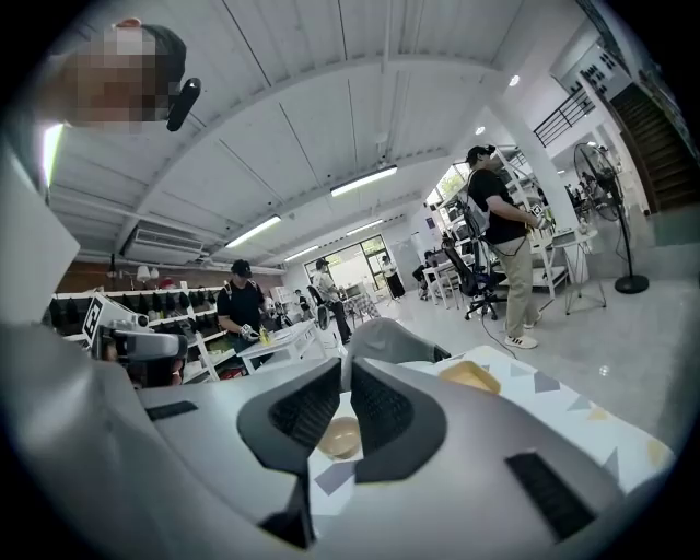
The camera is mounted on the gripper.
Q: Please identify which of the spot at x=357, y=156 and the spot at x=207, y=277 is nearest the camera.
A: Of the two, the spot at x=357, y=156 and the spot at x=207, y=277, the one nearest the camera is the spot at x=357, y=156.
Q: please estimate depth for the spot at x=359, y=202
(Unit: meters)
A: From the viewpoint of this photo, the spot at x=359, y=202 is 3.96 meters away.
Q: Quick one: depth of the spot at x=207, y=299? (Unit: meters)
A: The spot at x=207, y=299 is at a depth of 2.32 meters.
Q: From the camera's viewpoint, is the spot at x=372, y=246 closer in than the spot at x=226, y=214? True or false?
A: false
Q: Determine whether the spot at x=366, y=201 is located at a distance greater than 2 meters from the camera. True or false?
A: true
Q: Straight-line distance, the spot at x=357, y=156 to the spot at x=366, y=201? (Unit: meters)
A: distance from the spot at x=357, y=156 to the spot at x=366, y=201 is roughly 1.72 meters
